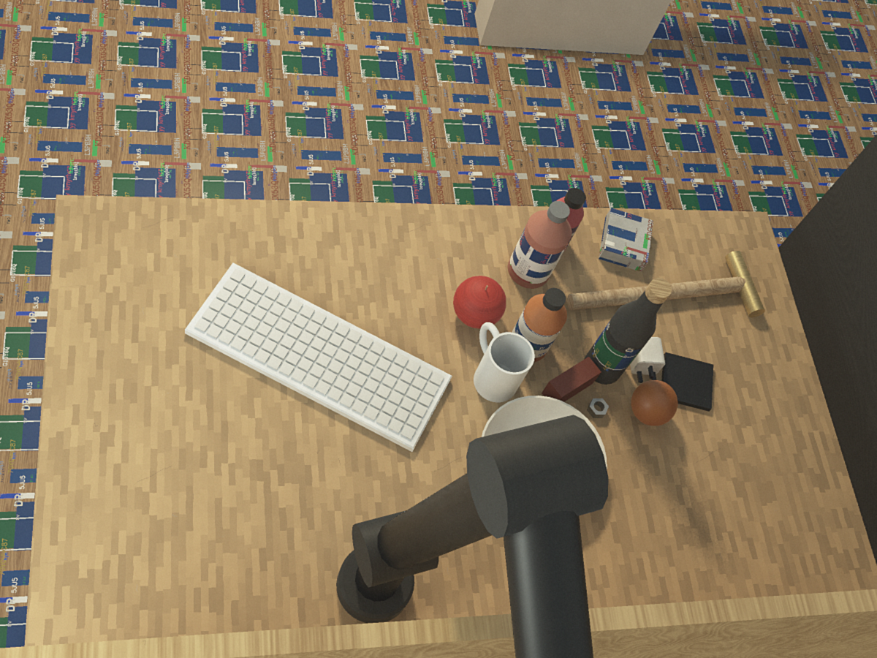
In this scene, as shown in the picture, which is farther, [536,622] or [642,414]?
[642,414]

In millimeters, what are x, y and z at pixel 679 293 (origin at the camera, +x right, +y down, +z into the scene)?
(377, -56, 1652)

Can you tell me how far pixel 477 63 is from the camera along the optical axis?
107.55 inches

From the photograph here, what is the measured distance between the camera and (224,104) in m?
2.505

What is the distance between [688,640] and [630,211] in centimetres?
88.1

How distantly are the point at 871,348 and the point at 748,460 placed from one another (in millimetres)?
304

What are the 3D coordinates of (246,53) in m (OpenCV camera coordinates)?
(-0.472, -0.677, 2.594)

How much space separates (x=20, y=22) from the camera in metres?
2.503

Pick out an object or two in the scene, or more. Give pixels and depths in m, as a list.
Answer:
- tile (689, 380): 1.592 m
- box (626, 240): 1.673 m

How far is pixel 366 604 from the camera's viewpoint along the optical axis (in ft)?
4.286

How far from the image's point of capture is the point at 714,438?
156.2 cm

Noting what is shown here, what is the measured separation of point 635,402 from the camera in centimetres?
151.8

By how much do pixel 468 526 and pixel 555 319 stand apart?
25.25 inches

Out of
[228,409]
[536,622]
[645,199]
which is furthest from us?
[645,199]

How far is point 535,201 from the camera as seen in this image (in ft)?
8.369

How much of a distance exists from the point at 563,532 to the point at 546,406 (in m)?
0.760

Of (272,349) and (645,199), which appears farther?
(645,199)

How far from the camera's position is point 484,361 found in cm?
146.9
